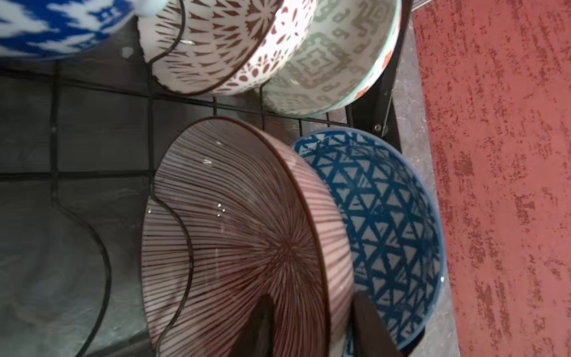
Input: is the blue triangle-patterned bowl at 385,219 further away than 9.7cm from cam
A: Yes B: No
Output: A
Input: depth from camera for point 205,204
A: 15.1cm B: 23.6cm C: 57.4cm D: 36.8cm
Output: A
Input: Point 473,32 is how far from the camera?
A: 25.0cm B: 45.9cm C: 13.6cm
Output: B
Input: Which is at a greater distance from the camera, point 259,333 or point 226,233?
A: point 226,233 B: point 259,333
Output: A
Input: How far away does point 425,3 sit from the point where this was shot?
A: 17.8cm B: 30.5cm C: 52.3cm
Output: C
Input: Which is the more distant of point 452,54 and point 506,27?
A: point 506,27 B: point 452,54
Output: B
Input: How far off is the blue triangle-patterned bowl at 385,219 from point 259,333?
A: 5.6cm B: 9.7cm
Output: B
